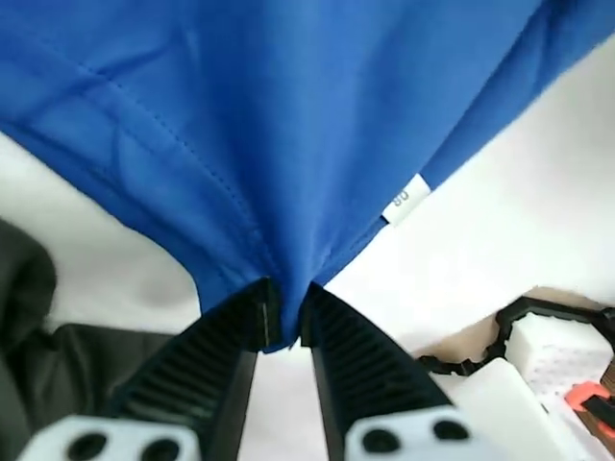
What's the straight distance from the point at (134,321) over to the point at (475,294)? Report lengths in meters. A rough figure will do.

0.14 m

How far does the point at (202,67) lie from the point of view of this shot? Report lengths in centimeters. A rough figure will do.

11 cm

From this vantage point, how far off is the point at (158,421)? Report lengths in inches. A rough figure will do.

3 in

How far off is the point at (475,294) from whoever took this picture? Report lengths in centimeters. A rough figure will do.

19 cm

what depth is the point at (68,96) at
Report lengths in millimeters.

109 mm

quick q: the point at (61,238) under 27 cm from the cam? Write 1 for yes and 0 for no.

1

